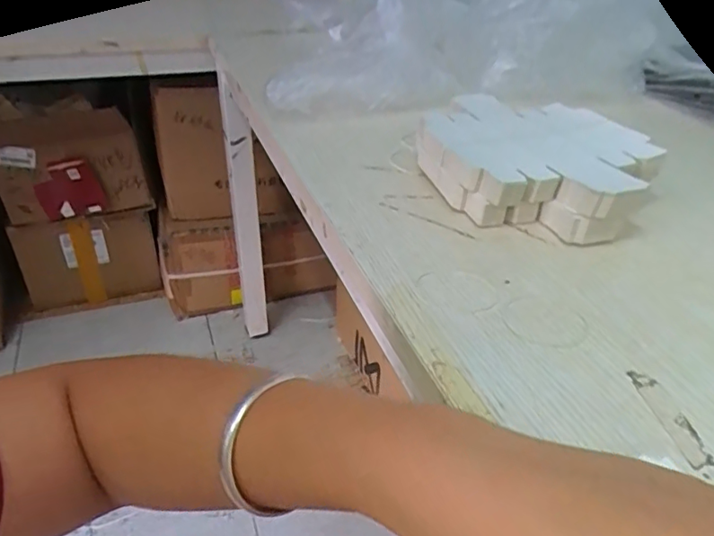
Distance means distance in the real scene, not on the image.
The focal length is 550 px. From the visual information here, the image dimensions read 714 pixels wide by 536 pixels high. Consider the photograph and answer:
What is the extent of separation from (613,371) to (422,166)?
280mm

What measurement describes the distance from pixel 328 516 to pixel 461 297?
31.36 inches

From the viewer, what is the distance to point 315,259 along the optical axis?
1470mm

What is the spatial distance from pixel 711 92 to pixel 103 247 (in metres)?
1.34

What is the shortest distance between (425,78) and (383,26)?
9.9 cm

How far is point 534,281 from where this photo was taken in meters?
0.41

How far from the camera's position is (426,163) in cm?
53.5

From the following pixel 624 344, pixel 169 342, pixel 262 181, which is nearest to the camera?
pixel 624 344

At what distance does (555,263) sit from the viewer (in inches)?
17.20

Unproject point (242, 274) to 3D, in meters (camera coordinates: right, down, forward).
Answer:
(-0.294, 0.017, 1.402)

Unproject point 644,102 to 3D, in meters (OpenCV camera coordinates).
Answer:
(0.399, -0.230, 0.762)

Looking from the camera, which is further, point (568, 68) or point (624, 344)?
point (568, 68)

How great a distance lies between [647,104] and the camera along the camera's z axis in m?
0.76

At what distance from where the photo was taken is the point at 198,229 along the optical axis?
1.34 metres

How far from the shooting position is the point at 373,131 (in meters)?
0.71

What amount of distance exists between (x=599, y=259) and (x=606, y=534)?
13.30 inches

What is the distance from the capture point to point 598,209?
43.8cm

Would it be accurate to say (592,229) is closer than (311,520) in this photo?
Yes

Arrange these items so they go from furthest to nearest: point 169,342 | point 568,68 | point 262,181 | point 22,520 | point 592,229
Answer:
point 169,342 → point 262,181 → point 568,68 → point 592,229 → point 22,520

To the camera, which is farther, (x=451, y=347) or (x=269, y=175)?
(x=269, y=175)

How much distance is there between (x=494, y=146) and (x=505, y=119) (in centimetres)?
7.4

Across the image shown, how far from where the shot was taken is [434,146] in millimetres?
511

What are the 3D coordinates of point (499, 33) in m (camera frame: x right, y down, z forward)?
(0.186, -0.306, 0.717)
